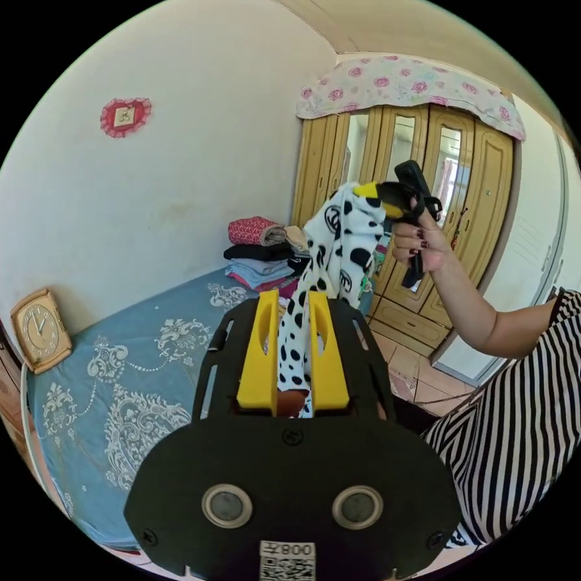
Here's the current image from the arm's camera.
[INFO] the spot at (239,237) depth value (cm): 111.0
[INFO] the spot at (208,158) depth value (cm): 91.0
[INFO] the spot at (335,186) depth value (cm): 141.9
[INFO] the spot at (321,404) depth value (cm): 5.9
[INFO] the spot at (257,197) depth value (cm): 137.8
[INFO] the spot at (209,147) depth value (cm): 87.7
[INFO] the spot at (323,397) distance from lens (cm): 6.1
